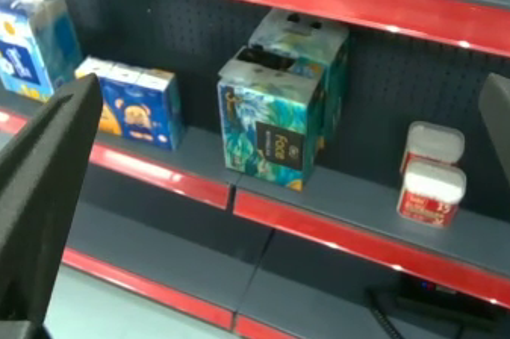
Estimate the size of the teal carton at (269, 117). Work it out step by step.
Real span ~ 14.6 cm
Edge pixels: (219, 105), (319, 130)
Span in the image = sqrt((319 - 219)**2 + (130 - 105)**2) = 103 px
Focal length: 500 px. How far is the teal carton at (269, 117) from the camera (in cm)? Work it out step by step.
Distance from the camera = focal length * real span / span in the image = 500 * 14.6 / 103 = 70.9 cm
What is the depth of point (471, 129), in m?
0.792
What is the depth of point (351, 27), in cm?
77.8
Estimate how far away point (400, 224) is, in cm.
72.3
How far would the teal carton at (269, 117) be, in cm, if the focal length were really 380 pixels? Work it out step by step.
Distance from the camera = focal length * real span / span in the image = 380 * 14.6 / 103 = 53.9 cm
